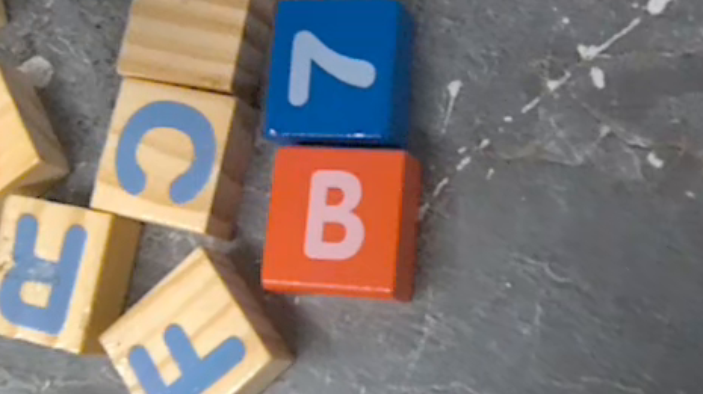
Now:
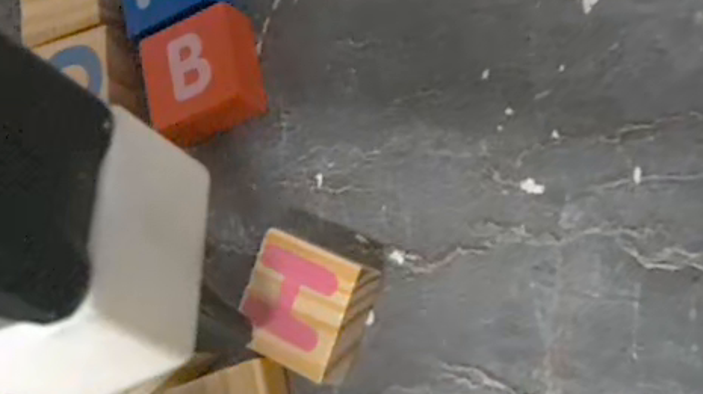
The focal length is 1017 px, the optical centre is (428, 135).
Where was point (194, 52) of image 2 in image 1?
[347, 200]
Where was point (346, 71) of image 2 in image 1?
[531, 305]
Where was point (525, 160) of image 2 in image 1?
out of view
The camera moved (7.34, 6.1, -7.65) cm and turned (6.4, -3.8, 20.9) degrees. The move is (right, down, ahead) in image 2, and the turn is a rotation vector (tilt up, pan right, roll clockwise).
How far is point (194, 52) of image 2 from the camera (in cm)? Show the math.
Same point in image 1: (347, 200)
Lens distortion: small
Without the rotation = (347, 200) rotated by (-6.4, 3.8, -20.9) degrees = (462, 325)
Shift in y = 325 - 52 = 273 px
Pixels from centre = 325 - 135 = 190 px
Depth = (focal length × move down - pixels from centre × move ahead) / shift = (1017 × 6.1 - 190 × (-7.65)) / 273 = (6203.7 - (-1453.5)) / 273 = 7657.2 / 273 = 28.0 cm
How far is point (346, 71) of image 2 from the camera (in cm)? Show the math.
Same point in image 1: (531, 305)
Lens distortion: small, but non-square pixels can throw off triangulation
Depth by eye ≈ 28.6 cm
